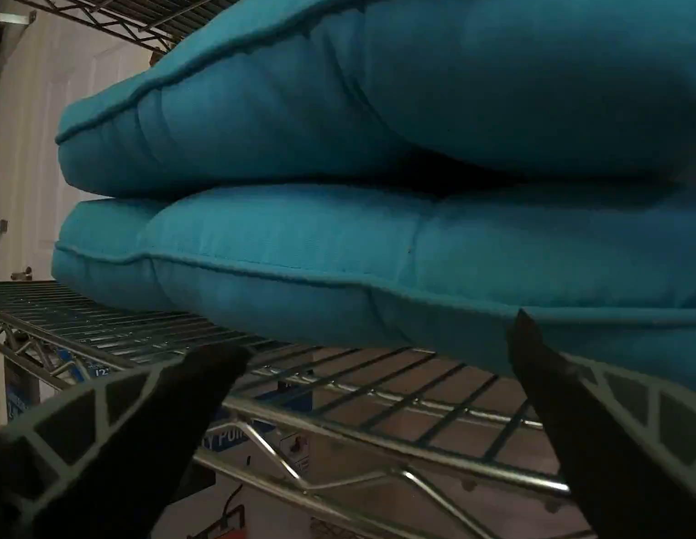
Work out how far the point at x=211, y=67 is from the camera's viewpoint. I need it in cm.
20.8

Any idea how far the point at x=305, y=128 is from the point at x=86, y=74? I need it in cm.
153.3

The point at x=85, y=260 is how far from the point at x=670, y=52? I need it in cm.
36.4

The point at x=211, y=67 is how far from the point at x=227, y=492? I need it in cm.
36.1

